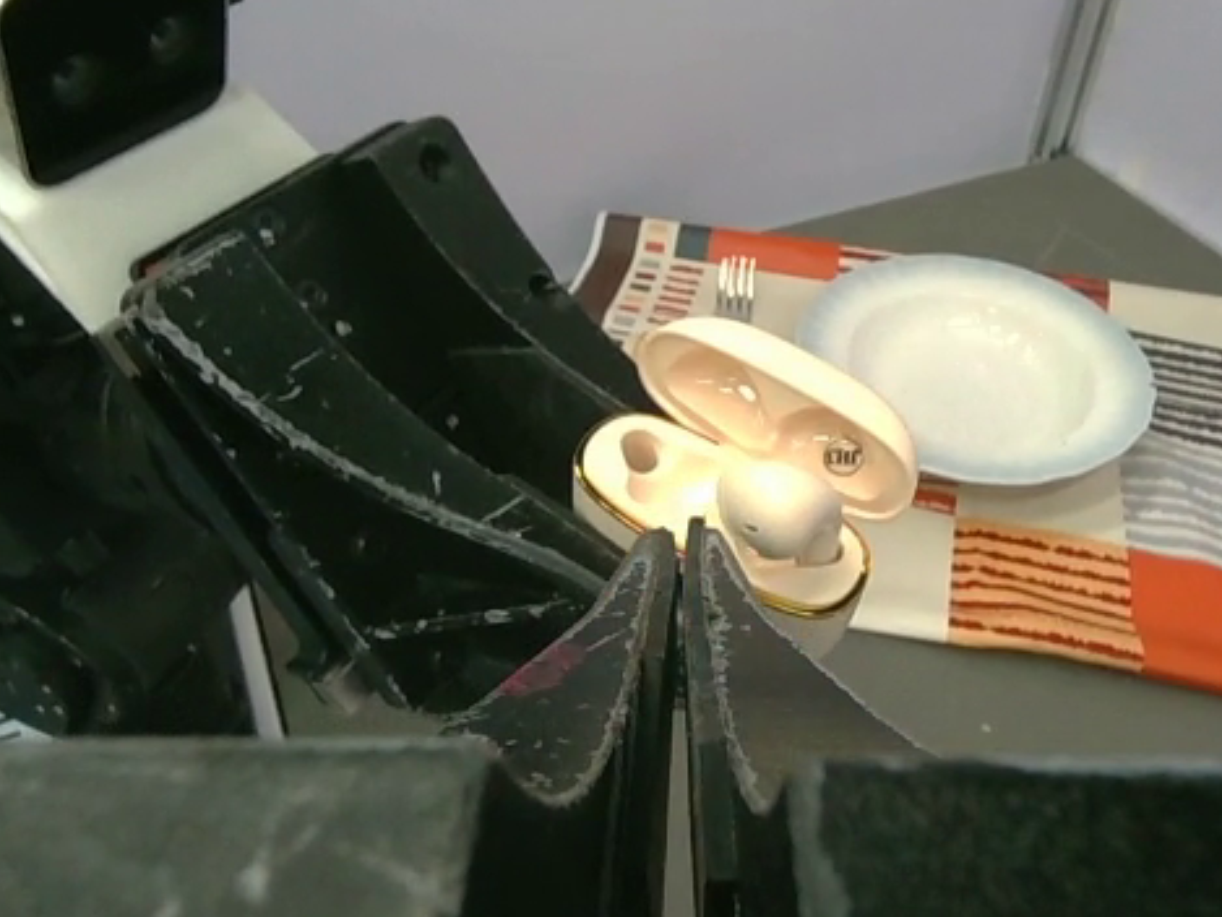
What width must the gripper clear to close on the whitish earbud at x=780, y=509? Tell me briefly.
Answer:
1.9 centimeters, roughly.
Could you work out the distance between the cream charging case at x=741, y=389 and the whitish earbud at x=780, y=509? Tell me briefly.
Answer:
roughly 2.9 centimeters
